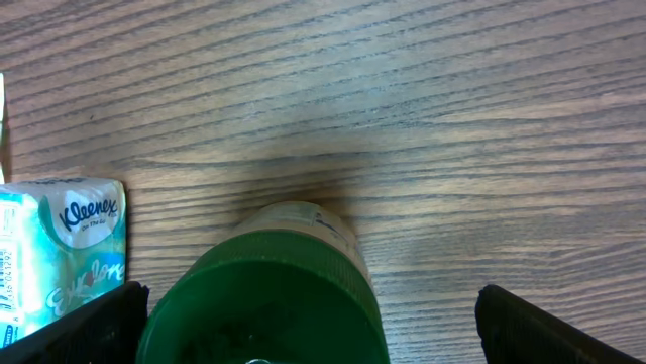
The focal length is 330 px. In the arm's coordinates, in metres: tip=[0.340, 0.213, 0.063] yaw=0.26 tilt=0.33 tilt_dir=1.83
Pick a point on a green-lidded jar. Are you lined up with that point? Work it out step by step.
Green-lidded jar: pixel (264, 302)
Going straight down, the gripper lands at: (319, 300)
Error right in the image ≈ -0.012 m
Error up in the image ≈ 0.010 m
Image right, in the arm's axes = (cos(yaw), sin(yaw)) = (cos(0.26), sin(0.26)) = (0.966, 0.257)
Image up, in the arm's axes = (-sin(yaw), cos(yaw)) = (-0.257, 0.966)
Move = error right × image right + error up × image up = -0.012 × (0.966, 0.257) + 0.010 × (-0.257, 0.966) = (-0.014, 0.007) m
New position = tip + move = (0.340, 0.213) + (-0.014, 0.007) = (0.326, 0.220) m
Distance to move = √((-0.014)² + 0.007²) = 0.016 m
Lined up (within 0.02 m)? 0.016 < 0.02, so yes
